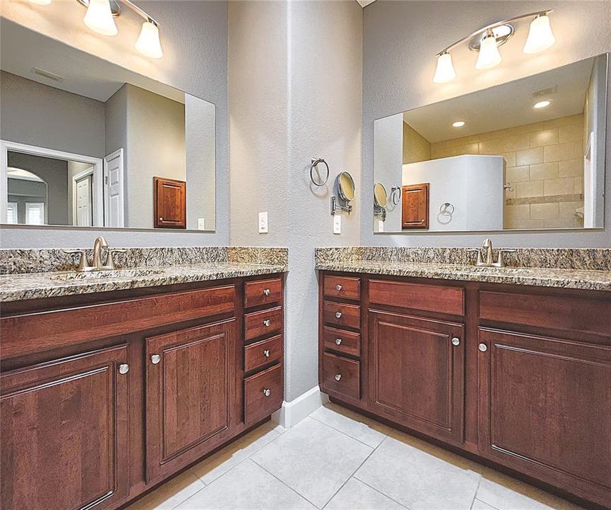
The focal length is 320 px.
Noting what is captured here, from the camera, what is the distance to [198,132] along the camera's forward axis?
6.34 ft

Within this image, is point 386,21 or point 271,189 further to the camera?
point 386,21

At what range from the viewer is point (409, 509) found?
1.25 metres

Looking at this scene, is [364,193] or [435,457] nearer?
[435,457]

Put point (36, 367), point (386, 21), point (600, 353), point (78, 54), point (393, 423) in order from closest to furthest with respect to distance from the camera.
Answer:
1. point (36, 367)
2. point (600, 353)
3. point (78, 54)
4. point (393, 423)
5. point (386, 21)

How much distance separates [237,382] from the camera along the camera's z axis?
1550mm

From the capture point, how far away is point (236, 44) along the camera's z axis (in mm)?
2043

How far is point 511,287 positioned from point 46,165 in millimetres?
2061

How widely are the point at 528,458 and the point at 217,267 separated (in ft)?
5.30

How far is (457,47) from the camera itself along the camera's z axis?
1.96 metres

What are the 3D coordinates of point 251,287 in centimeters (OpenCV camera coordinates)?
(-27, 17, 161)

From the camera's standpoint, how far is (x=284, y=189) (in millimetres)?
1814

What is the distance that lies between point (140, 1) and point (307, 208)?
137 cm

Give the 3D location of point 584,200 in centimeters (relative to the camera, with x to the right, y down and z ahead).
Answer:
(141, -27, 162)

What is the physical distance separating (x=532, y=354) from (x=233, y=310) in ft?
4.20

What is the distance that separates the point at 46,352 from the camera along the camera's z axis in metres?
0.95

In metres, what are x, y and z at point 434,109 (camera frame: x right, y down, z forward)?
(0.83, -0.93, 2.05)

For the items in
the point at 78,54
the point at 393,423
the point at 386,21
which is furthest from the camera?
the point at 386,21

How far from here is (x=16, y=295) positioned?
0.87 meters

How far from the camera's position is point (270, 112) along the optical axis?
1862 millimetres

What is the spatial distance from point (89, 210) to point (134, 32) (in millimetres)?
949

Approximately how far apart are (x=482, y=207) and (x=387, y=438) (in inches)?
55.9

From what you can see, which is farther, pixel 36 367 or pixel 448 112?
pixel 448 112
